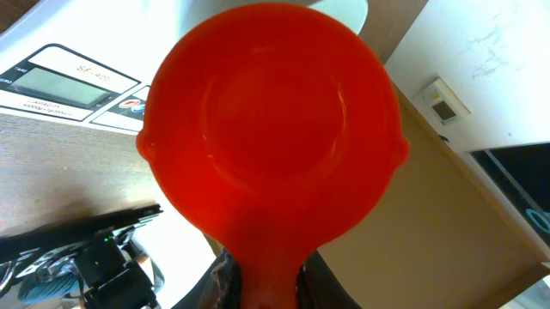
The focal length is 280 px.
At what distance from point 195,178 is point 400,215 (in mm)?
995

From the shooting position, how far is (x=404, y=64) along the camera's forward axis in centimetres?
81.7

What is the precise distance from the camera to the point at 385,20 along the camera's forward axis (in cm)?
50.4

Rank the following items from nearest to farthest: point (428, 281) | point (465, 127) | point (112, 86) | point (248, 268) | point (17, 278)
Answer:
1. point (248, 268)
2. point (112, 86)
3. point (17, 278)
4. point (465, 127)
5. point (428, 281)

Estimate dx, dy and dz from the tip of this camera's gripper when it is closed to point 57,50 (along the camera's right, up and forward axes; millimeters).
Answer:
(-106, 85, 40)

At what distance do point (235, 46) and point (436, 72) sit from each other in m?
0.781

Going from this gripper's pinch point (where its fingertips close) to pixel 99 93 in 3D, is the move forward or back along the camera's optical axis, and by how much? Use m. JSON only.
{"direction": "forward", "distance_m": 0.087}

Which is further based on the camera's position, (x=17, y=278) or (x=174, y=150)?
(x=17, y=278)

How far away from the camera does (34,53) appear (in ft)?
0.430

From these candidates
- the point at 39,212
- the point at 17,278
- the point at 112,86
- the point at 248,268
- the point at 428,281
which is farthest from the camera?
the point at 428,281

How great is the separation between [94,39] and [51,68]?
27mm

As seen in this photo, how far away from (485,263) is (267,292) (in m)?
1.124

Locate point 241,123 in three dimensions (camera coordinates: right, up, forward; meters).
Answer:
(-0.011, 0.010, 0.088)

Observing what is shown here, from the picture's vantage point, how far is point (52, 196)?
0.305 metres

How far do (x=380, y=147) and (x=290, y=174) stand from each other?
0.029 metres

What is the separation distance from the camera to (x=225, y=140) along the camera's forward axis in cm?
8.9

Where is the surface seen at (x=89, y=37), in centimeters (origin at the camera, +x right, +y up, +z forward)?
(-9.3, 5.9, 13.9)

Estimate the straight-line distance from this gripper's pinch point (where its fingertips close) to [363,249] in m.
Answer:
0.967

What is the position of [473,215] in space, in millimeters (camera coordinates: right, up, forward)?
(655, -202, 916)

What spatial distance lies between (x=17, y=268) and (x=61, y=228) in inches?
2.59

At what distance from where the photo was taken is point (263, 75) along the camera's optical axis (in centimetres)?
8.5

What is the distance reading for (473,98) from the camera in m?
0.660

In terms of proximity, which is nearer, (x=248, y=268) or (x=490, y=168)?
(x=248, y=268)

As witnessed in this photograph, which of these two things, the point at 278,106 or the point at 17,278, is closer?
the point at 278,106

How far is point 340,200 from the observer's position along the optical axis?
8.4 cm

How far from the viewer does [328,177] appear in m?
0.088

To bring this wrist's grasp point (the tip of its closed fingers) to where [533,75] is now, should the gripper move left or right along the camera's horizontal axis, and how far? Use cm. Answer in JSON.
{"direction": "right", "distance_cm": 45.4}
